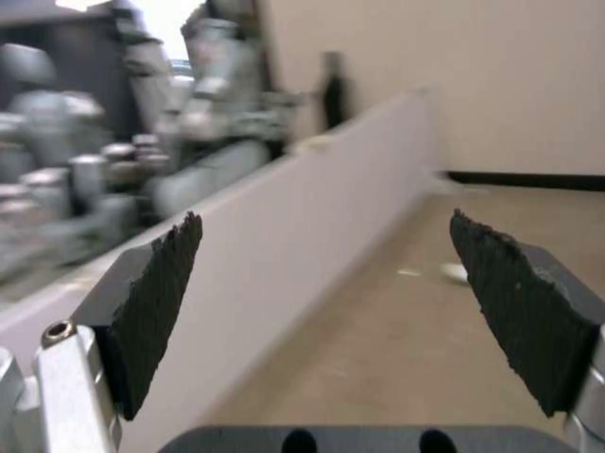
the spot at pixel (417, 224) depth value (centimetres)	136.3
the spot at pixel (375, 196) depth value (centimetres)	127.4
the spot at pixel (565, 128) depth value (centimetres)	121.0
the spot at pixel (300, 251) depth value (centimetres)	101.5
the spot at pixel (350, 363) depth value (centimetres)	86.0
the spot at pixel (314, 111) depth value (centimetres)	215.8
